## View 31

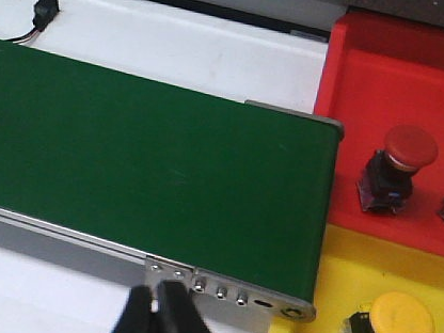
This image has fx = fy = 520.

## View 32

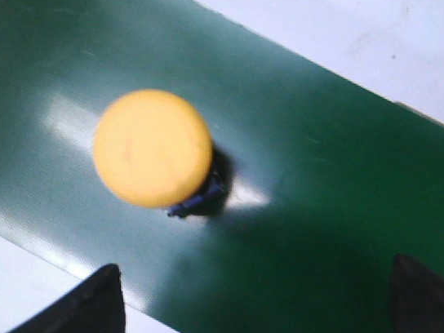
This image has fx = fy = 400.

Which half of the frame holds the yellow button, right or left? Left.
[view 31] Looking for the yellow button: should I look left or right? Right.
